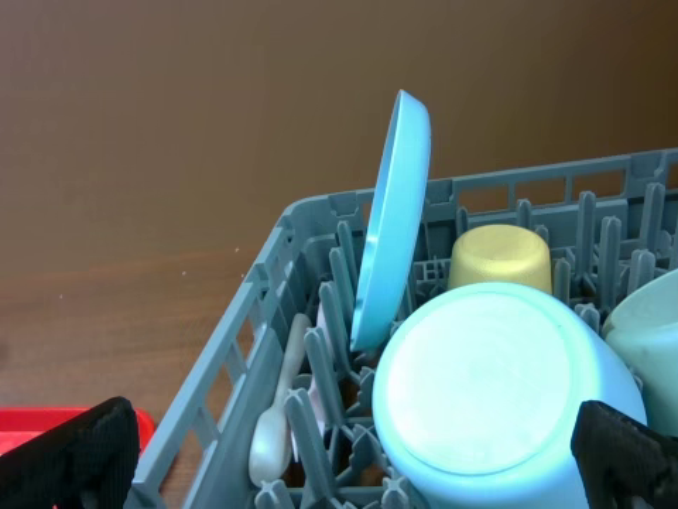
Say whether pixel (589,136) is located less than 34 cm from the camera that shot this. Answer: no
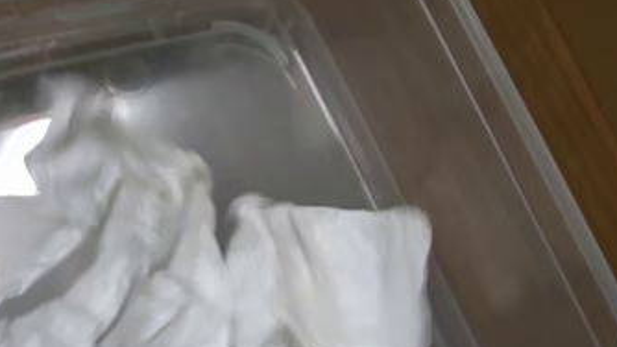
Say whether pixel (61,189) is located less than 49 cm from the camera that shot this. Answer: yes
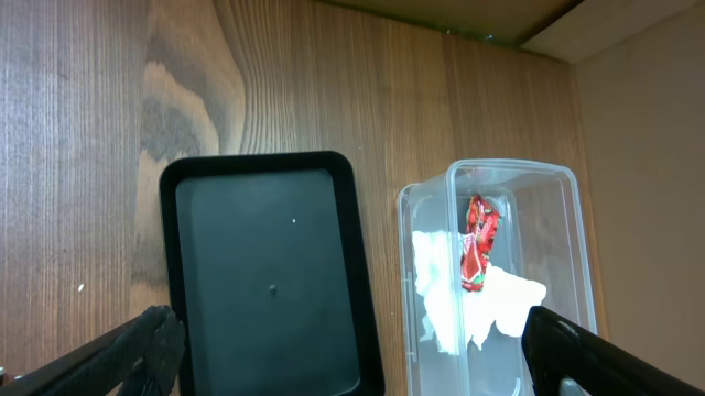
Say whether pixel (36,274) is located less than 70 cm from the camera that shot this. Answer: yes
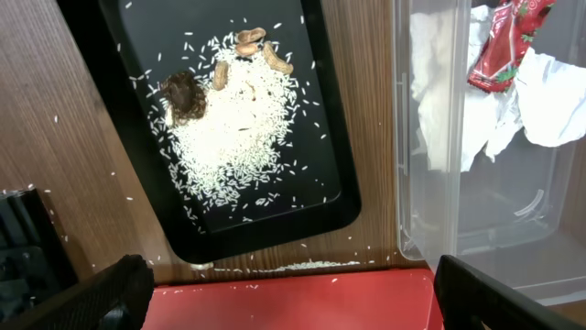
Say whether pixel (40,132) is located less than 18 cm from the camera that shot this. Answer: no
